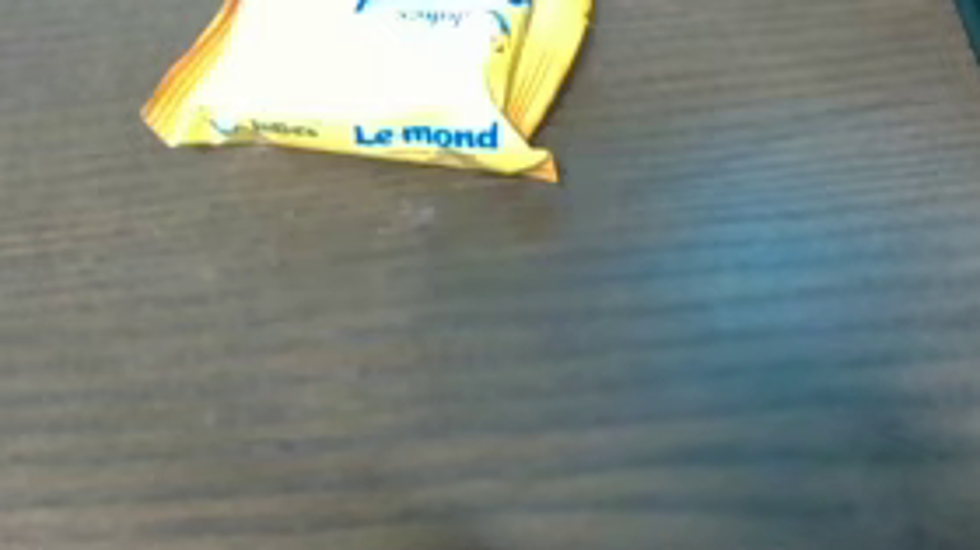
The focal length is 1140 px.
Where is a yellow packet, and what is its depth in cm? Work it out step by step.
Position in the image: (386, 47)
Endpoints: (213, 19), (575, 53)
Size in pixels = √((575 - 213)² + (53 - 19)²) = 364 px
Real size ≈ 7.2 cm
Depth = focal length × real size / size in pixels = 1140 × 7.2 / 364 = 22.5 cm
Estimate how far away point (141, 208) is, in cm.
22.8
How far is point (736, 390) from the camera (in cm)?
20.4
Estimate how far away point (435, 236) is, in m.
0.22
